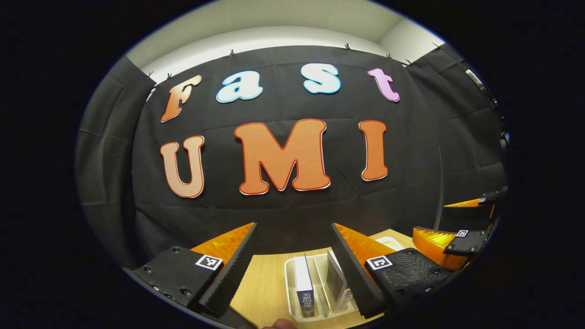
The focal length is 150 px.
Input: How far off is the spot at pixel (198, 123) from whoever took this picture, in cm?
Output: 57.4 cm
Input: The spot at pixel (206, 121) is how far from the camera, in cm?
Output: 57.6 cm
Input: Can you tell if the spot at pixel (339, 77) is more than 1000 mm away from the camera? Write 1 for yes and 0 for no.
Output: 0
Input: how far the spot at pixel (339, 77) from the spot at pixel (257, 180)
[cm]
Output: 71.6 cm
